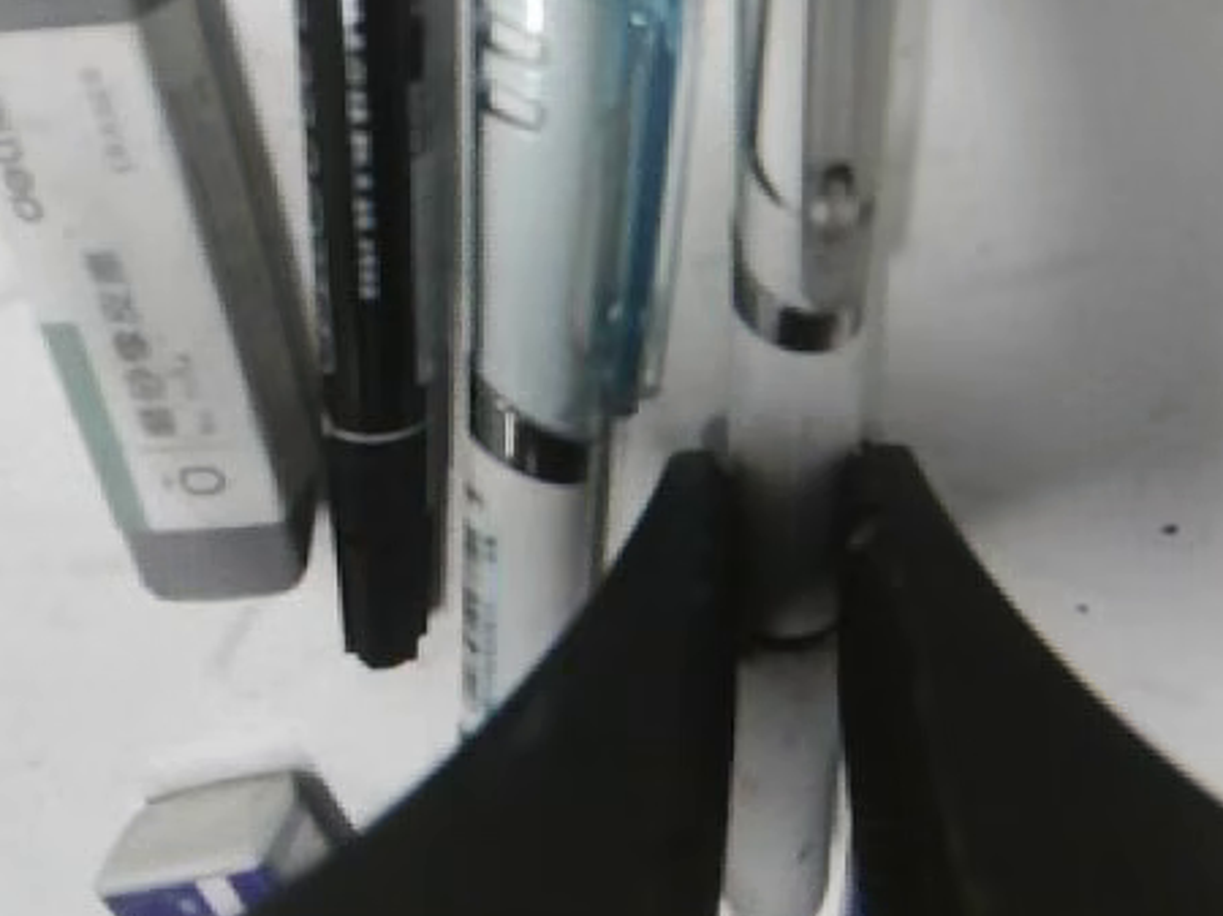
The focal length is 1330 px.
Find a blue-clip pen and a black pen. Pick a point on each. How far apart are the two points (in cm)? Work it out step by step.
Blue-clip pen: pixel (550, 218), depth ≈ 10.3 cm
Black pen: pixel (381, 161), depth ≈ 10.2 cm
Difference across the image ≈ 1.3 cm
Depth difference = 10.3 − 10.2 = 0.1 cm
Distance = √(difference across the image² + depth difference²) = √(1.3² + 0.1²) = 1.3 cm
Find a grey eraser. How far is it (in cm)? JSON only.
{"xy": [126, 207], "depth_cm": 10.0}
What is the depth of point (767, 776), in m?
0.122
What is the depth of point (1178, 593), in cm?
12.5
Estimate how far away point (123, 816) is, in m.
0.141
